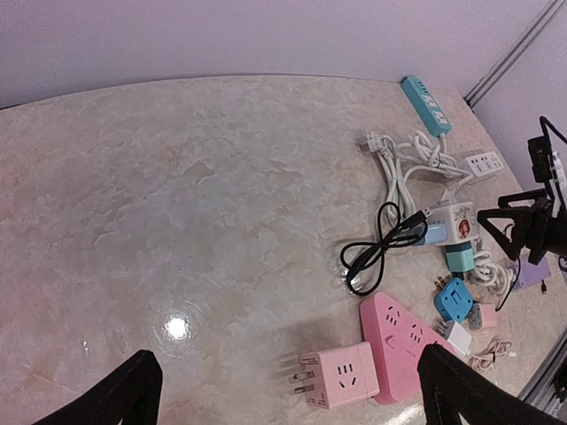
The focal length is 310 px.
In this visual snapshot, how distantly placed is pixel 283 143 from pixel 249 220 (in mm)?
142

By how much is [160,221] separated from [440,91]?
2.525 ft

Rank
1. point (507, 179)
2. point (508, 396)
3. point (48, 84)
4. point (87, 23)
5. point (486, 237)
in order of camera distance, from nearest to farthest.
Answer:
point (508, 396) → point (87, 23) → point (48, 84) → point (486, 237) → point (507, 179)

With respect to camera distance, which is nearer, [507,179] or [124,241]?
[124,241]

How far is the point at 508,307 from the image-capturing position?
0.454 m

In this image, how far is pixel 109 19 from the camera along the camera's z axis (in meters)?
0.326

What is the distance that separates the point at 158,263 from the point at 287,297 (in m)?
0.152

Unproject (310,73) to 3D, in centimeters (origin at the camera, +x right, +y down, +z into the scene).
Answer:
(5.1, -27.2, 57.1)

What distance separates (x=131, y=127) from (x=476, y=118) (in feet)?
2.778

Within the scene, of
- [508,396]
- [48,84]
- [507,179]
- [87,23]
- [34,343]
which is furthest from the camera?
[507,179]

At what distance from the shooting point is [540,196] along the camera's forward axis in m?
0.311

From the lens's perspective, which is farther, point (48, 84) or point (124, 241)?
point (48, 84)

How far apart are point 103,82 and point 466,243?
24.42 inches

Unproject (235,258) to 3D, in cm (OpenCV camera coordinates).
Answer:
(-5.7, 5.2, 35.7)

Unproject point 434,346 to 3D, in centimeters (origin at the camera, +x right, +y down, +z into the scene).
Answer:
(4.8, 4.3, 8.7)

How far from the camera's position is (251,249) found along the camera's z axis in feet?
1.206

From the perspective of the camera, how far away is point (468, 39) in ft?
1.889

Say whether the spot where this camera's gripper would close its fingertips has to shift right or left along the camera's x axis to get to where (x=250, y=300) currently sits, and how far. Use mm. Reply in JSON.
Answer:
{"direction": "left", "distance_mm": 39}

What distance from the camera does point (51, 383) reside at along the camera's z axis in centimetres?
22.5

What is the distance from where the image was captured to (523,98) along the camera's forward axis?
0.662 metres

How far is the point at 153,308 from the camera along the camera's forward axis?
11.88 inches

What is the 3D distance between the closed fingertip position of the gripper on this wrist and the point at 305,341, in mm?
259

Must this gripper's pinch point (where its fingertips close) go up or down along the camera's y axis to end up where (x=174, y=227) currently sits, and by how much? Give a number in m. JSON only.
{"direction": "up", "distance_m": 0.034}

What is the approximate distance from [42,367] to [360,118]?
0.608 m

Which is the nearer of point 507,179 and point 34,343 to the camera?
point 34,343

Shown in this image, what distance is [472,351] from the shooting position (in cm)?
39.0

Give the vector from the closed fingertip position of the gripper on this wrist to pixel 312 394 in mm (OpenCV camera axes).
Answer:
(27, 134, 187)
